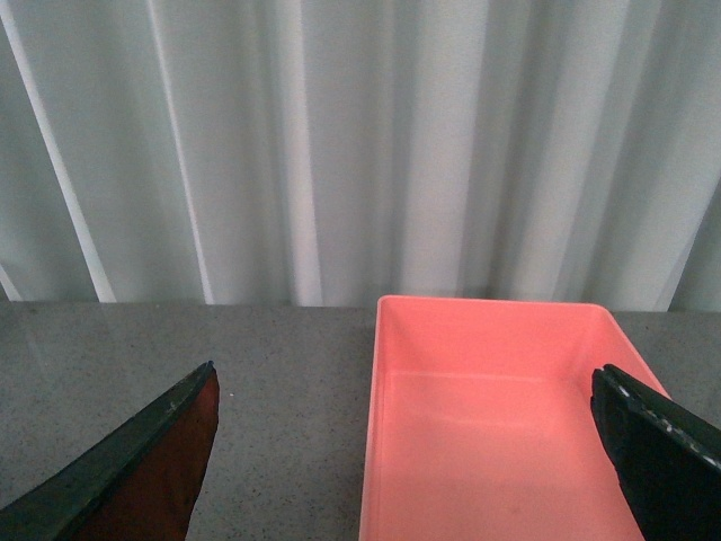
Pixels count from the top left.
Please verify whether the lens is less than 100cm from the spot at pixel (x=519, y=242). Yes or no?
Yes.
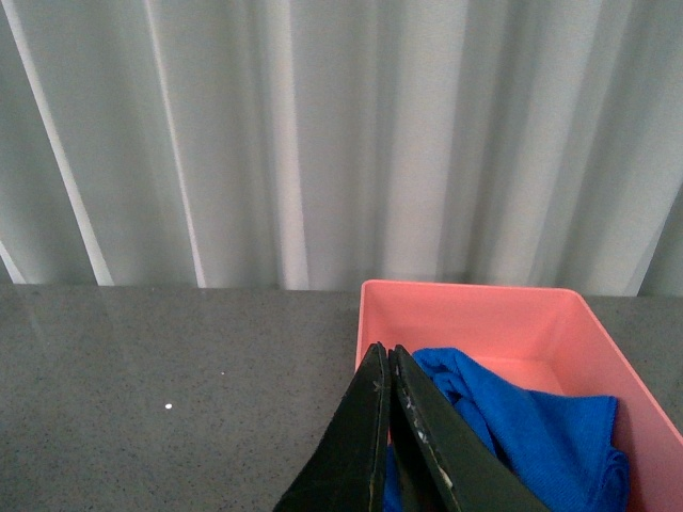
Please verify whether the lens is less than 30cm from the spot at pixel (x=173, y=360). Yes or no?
No.
